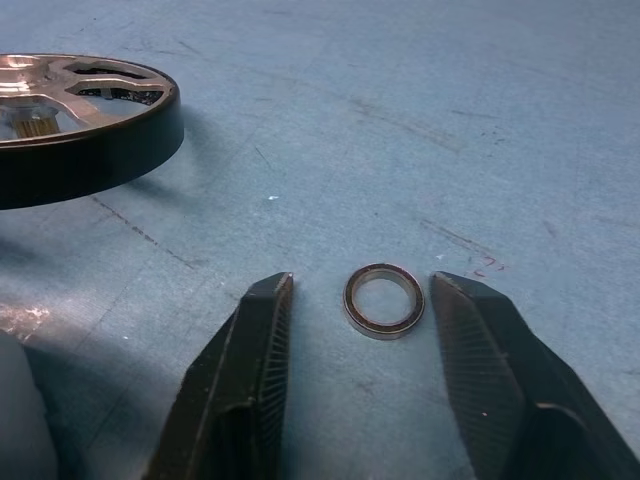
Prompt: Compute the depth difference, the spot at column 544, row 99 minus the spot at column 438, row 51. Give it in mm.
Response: -26

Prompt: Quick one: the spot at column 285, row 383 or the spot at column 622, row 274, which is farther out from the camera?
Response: spot at column 622, row 274

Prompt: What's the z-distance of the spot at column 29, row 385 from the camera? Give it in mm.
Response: 89

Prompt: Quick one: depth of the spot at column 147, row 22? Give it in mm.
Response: 217

